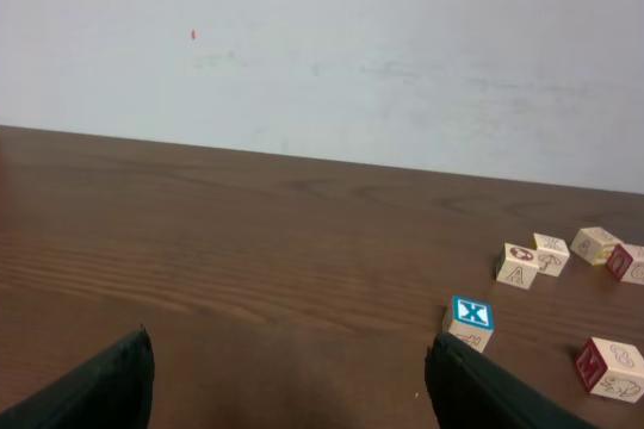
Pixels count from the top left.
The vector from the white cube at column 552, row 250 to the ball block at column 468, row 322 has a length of 165 millimeters.
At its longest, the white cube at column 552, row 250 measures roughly 40 millimeters.
